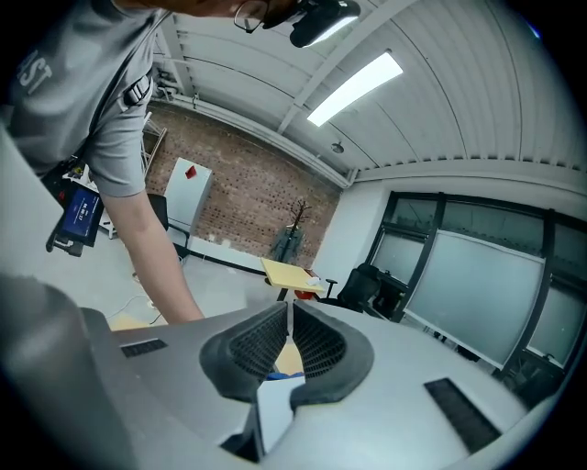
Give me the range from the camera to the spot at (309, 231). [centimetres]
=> It's roughly 321.0 cm from the lens.
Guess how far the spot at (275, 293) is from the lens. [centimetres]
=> Around 248.9 cm.
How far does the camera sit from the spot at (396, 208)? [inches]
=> 89.2 in from the camera.
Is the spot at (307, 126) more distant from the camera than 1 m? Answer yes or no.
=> yes
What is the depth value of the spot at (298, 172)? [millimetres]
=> Close to 2823 mm.
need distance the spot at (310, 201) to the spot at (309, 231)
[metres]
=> Around 0.699 m, point to point.
